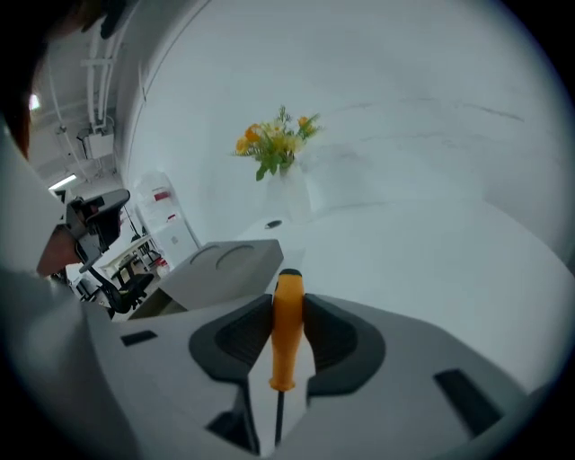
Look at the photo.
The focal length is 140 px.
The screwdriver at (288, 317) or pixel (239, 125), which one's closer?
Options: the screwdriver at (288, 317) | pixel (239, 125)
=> the screwdriver at (288, 317)
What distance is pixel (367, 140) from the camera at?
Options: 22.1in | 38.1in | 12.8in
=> 12.8in
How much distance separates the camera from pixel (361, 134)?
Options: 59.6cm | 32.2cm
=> 32.2cm
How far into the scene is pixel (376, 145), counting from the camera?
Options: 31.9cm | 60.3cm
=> 31.9cm
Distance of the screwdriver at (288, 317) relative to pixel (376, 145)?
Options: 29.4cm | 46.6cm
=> 46.6cm
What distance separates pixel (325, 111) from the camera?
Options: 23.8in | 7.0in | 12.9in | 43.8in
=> 12.9in
